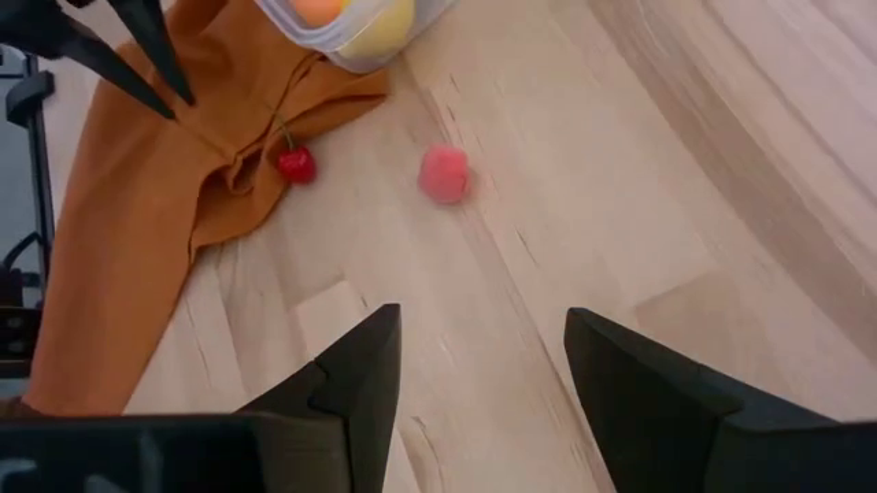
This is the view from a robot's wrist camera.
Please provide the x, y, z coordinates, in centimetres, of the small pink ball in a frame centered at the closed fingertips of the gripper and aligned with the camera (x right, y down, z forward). [-0.4, -6.0, 13.7]
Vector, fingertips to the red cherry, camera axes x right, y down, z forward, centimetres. [-9.8, -7.2, 17.5]
